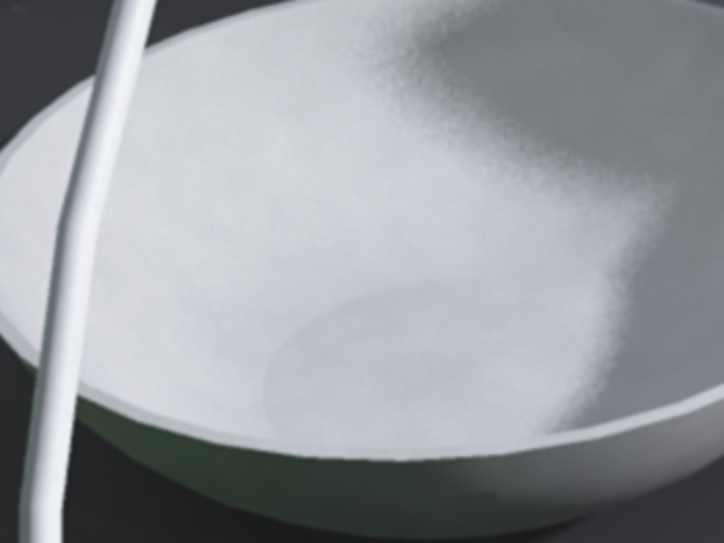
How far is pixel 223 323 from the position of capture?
1.668ft

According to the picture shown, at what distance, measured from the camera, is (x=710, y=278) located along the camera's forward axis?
19.71 inches

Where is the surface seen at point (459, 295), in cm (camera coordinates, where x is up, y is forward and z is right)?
(-0.5, 51.6, 2.0)

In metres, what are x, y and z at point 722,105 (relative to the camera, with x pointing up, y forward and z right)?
(0.034, 0.515, 0.074)

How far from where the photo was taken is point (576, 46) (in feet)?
1.752

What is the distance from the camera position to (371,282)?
0.522 m

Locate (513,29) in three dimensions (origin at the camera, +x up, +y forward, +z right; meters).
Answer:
(0.052, 0.538, 0.032)

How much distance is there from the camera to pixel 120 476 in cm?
47.8

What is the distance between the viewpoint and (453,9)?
1.771ft

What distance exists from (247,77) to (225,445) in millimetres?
151

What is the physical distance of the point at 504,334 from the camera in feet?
1.646

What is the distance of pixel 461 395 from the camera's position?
1.590ft

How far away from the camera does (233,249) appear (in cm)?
52.1
